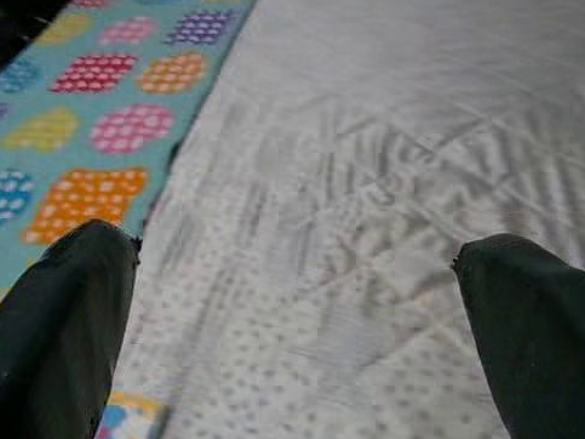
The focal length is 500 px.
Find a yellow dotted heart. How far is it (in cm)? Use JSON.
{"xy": [50, 130], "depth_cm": 79.4}
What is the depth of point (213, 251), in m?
0.567
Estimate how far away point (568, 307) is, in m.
0.070
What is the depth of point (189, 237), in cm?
58.8
